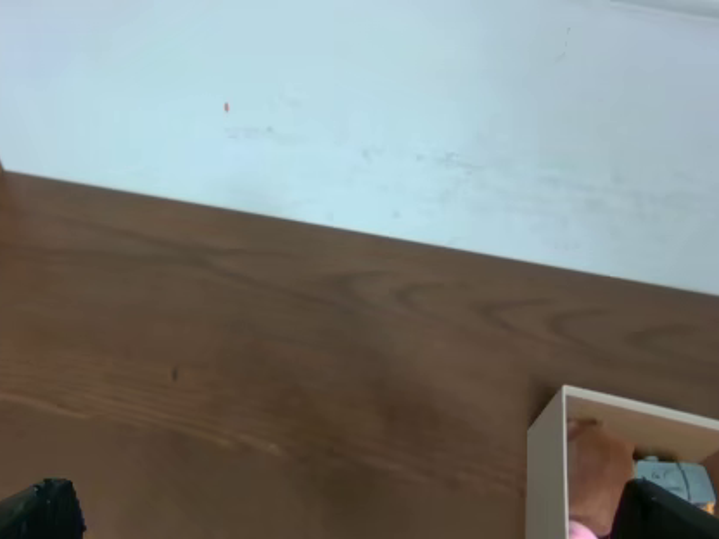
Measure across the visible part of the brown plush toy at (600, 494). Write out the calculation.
Actual size ≈ 10.6 cm
Edge pixels: (600, 422), (600, 536)
Size in pixels = 536 − 422 = 114 px
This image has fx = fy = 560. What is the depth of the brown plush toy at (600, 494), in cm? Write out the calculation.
Depth = focal length × actual size ÷ size in pixels = 560 × 10.6 ÷ 114 = 52.1 cm
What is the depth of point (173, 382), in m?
0.64
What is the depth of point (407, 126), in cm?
65.3
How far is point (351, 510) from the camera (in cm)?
56.6
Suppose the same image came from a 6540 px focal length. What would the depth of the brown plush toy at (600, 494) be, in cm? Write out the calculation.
Depth = focal length × actual size ÷ size in pixels = 6540 × 10.6 ÷ 114 = 608.1 cm
